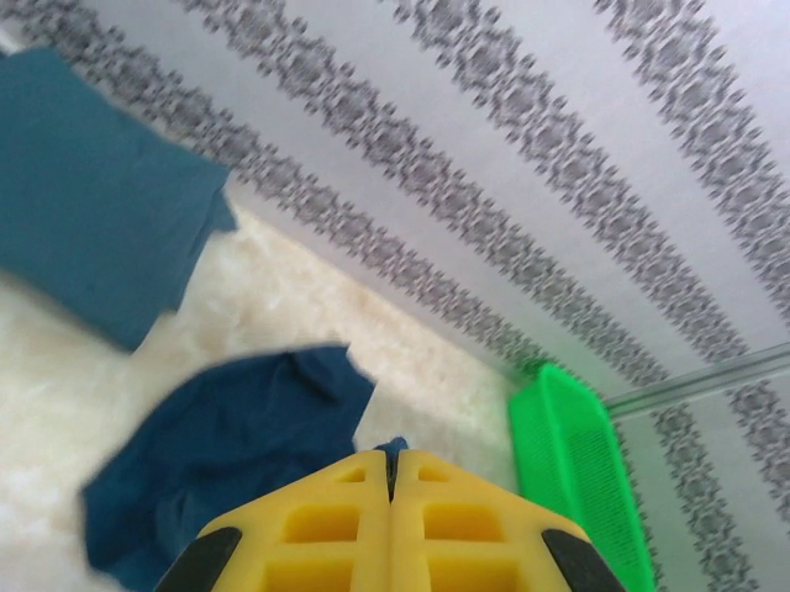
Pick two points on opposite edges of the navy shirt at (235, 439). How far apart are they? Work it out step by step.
True size ~ 33.8 cm
Edge pixels: (85, 543), (351, 361)
Size in pixels = sqrt((351 - 85)**2 + (543 - 361)**2) = 322 px
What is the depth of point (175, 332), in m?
0.486
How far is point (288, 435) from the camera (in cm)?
51.6
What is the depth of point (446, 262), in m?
0.698
